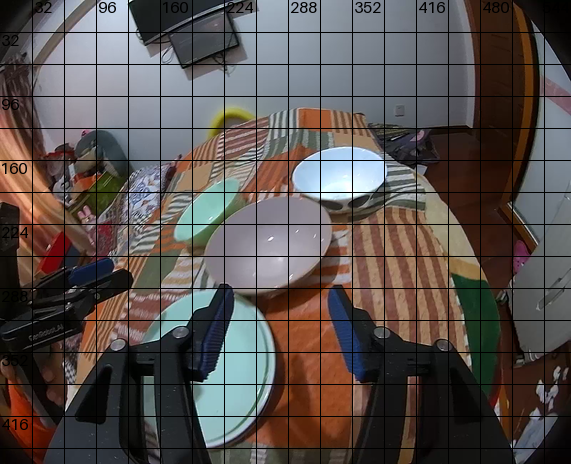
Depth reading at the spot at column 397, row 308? Maybe 19.2 centimetres.
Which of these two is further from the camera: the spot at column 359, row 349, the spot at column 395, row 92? The spot at column 395, row 92 is further away.
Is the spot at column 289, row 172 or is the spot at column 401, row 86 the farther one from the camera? The spot at column 401, row 86 is further.
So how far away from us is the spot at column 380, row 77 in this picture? 113.8 centimetres or so.
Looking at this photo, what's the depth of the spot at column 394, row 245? It's about 24.3 centimetres away.
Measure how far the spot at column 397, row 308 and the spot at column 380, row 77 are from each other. I get 164.6 centimetres.
